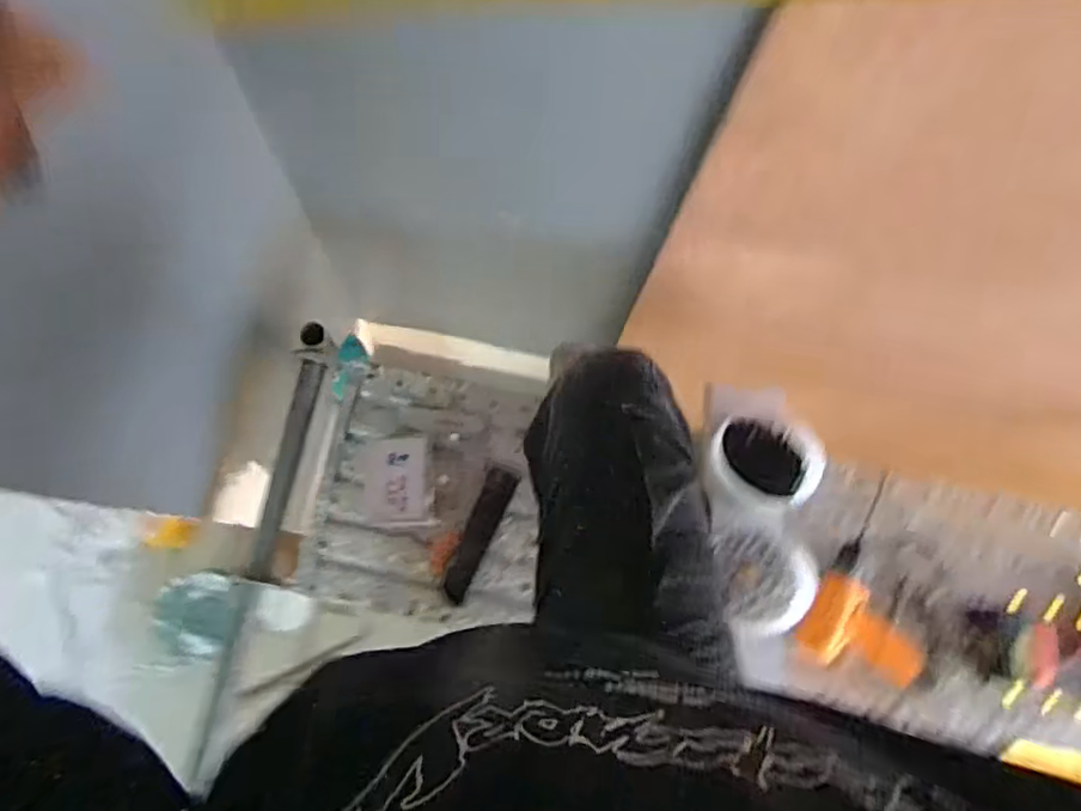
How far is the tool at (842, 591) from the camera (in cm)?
112.1
